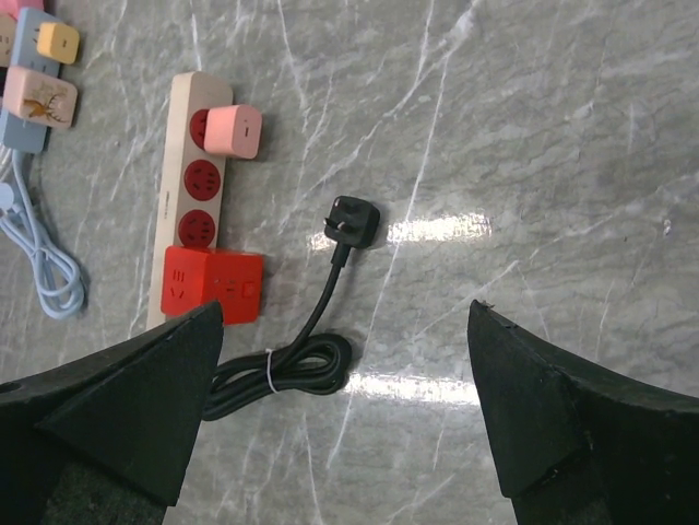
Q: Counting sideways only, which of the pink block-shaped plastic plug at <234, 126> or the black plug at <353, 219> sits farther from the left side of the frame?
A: The black plug.
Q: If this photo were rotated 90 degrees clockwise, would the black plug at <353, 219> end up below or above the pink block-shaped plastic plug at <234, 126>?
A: Below.
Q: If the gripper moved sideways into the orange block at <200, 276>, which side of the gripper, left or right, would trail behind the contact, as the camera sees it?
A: Right.
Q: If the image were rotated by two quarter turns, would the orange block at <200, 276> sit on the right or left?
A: Right.
